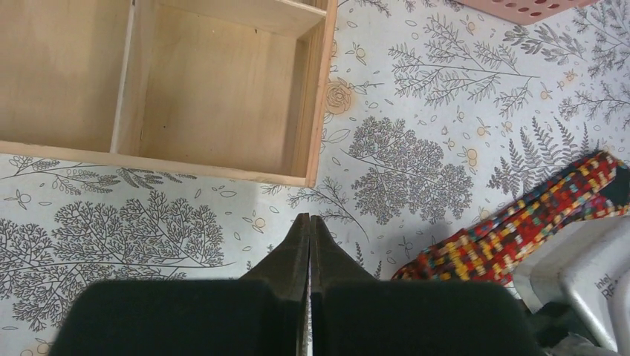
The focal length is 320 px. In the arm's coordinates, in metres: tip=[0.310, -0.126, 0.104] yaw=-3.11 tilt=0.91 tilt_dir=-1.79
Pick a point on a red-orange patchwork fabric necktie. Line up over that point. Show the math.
Red-orange patchwork fabric necktie: pixel (585, 193)
Going straight down, the gripper lands at: (275, 205)
Gap right in the image ≈ 0.316 m
Gap up in the image ≈ 0.006 m
Image right, in the arm's axes = (cos(yaw), sin(yaw)) = (cos(-3.11), sin(-3.11)) = (-1.000, -0.032)
Image up, in the arm's axes = (-sin(yaw), cos(yaw)) = (0.032, -1.000)
Move = gap right * image right + gap up * image up = 0.316 * (-1.000, -0.032) + 0.006 * (0.032, -1.000) = (-0.316, -0.016) m
New position = tip + move = (0.310, -0.126) + (-0.316, -0.016) = (-0.006, -0.142) m
Distance to move = sqrt((-0.316)^2 + (-0.016)^2) = 0.316 m
Lined up before the move (within 0.02 m)? 0.316 >= 0.02, so no
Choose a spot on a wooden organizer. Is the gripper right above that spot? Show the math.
Wooden organizer: pixel (209, 110)
Going straight down, the gripper lands at: (275, 205)
Gap right in the image ≈ -0.048 m
Gap up in the image ≈ 0.068 m
Image right, in the arm's axes = (cos(yaw), sin(yaw)) = (cos(-3.11), sin(-3.11)) = (-1.000, -0.032)
Image up, in the arm's axes = (-sin(yaw), cos(yaw)) = (0.032, -1.000)
Move = gap right * image right + gap up * image up = -0.048 * (-1.000, -0.032) + 0.068 * (0.032, -1.000) = (0.050, -0.066) m
New position = tip + move = (0.310, -0.126) + (0.050, -0.066) = (0.360, -0.192) m
Distance to move = sqrt(0.050^2 + (-0.066)^2) = 0.083 m
Lined up (within 0.02 m)? 0.083 >= 0.02, so no
